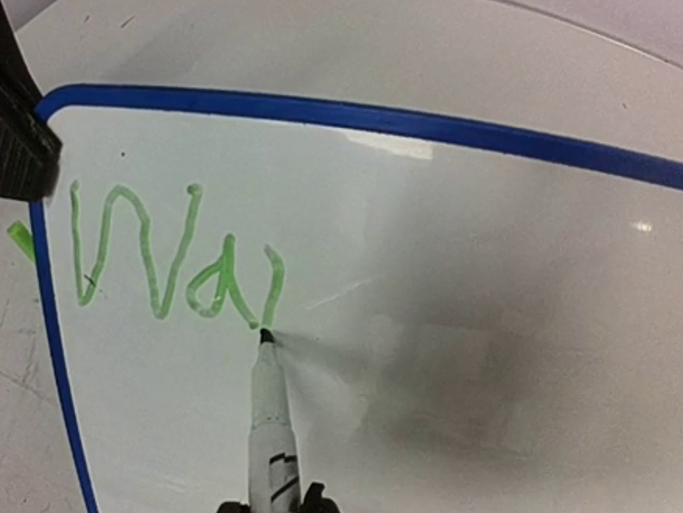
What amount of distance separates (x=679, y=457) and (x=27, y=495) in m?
0.306

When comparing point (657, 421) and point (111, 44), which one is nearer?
point (657, 421)

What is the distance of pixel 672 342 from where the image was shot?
0.113m

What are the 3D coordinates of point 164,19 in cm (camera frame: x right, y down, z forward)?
(-18.2, -25.3, 51.0)

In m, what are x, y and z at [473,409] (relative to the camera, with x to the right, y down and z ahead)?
(0.035, 0.039, 0.133)

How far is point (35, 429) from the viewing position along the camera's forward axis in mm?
267

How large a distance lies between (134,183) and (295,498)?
0.086m

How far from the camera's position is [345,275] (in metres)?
0.126

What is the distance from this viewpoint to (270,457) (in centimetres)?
10.1

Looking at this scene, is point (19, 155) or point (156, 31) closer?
point (19, 155)

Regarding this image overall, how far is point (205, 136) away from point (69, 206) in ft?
0.162

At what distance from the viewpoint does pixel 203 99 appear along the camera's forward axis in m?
0.116

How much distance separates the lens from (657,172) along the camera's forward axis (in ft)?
0.328

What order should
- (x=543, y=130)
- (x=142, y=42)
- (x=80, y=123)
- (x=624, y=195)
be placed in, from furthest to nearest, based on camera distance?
(x=142, y=42) > (x=543, y=130) > (x=80, y=123) > (x=624, y=195)

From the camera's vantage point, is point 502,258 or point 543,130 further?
point 543,130

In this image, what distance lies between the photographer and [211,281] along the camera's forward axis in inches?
5.32

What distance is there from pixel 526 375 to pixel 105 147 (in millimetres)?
120

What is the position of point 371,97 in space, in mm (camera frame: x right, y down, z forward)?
(26, -127, 418)

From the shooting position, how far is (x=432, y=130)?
108 millimetres

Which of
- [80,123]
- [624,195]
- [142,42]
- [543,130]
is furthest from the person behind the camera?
[142,42]

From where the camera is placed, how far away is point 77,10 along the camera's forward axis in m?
0.545

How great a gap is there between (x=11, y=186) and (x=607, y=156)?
0.503 ft
